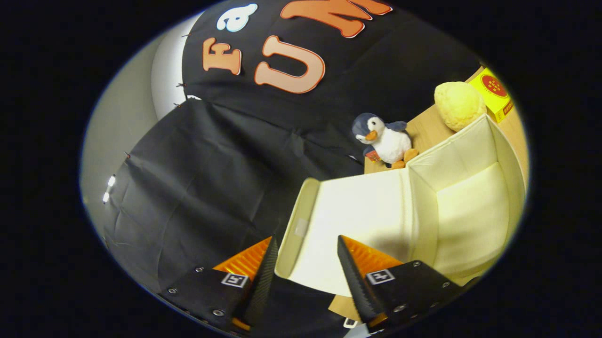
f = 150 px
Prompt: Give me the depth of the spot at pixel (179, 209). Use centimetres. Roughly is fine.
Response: 53 cm

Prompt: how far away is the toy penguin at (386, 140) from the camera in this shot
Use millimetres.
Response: 402 mm

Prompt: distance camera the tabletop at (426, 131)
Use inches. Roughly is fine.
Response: 15 in

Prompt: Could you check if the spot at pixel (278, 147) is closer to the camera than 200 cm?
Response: yes

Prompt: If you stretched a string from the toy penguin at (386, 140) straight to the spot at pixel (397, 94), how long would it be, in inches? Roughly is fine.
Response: 11 in

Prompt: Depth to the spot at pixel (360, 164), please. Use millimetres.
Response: 901 mm

